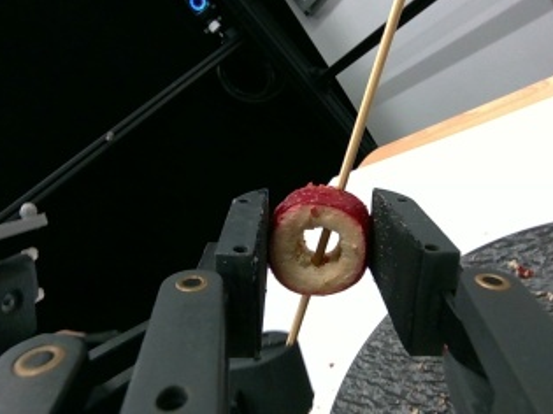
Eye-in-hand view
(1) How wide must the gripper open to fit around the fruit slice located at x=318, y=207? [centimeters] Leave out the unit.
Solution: 2.5
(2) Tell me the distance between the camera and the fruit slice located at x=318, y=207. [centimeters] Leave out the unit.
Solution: 9.8
